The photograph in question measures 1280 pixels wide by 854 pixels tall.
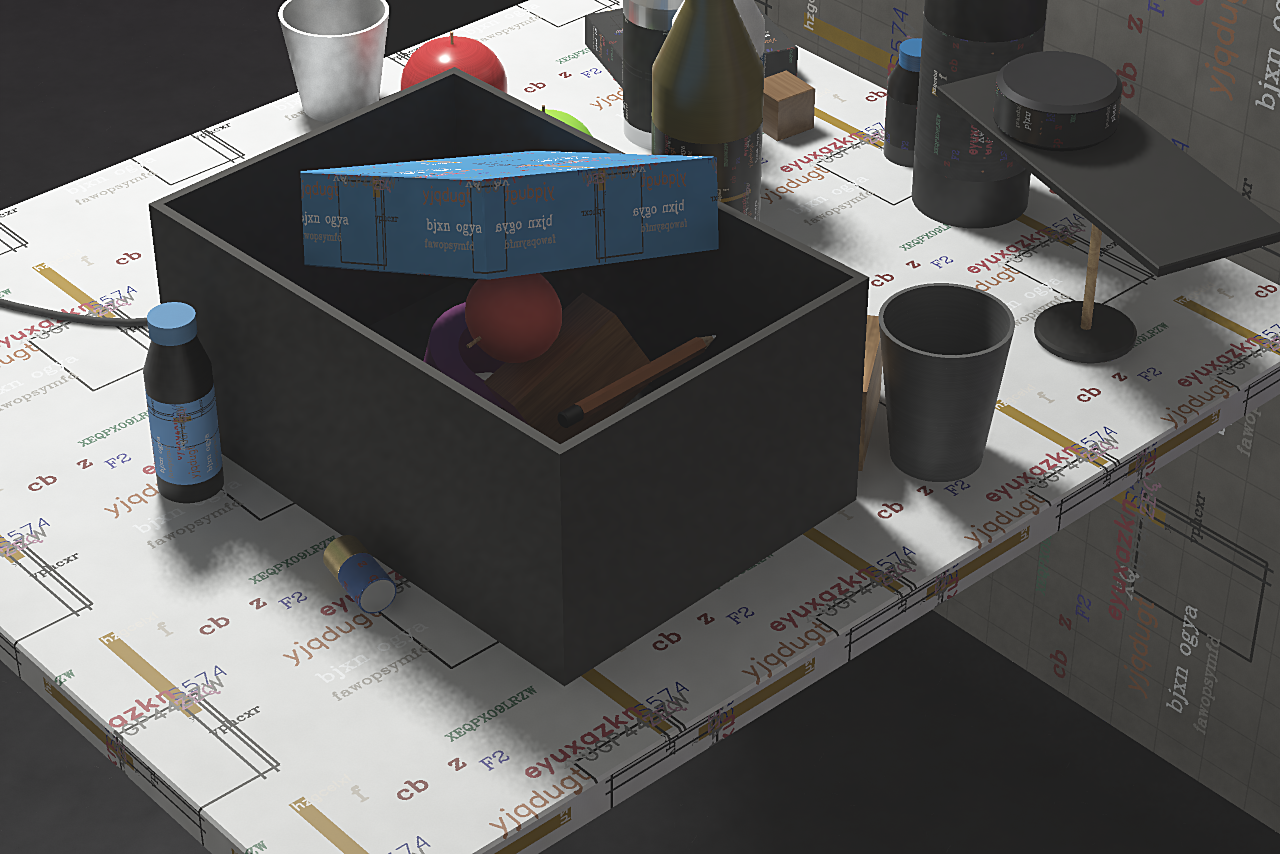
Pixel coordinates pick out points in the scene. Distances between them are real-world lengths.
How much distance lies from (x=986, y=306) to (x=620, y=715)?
15.08 inches

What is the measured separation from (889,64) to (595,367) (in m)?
0.793

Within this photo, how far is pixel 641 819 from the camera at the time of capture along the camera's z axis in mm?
2413

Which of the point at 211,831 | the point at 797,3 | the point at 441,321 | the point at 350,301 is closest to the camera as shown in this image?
the point at 211,831

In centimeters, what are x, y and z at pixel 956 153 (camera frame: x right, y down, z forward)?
(23.2, -20.0, 201.5)

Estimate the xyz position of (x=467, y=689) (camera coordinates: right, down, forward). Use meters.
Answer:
(-0.102, 0.155, 1.625)

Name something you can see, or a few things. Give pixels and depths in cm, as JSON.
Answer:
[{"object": "box", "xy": [509, 213], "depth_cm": 160.5}, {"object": "cup", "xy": [335, 53], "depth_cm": 212.9}]

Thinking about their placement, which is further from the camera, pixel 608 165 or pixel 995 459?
pixel 995 459

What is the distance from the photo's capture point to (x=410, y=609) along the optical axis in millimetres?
1685

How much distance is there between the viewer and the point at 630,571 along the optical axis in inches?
64.00

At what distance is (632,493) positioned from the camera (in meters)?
1.594

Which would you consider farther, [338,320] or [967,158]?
[967,158]

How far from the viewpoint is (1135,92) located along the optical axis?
218.1cm

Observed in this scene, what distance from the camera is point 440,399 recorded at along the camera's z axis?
5.228 ft

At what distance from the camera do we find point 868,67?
7.904ft

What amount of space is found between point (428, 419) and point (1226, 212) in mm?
550

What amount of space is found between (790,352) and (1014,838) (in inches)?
34.59

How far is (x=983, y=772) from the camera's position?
246.2 centimetres
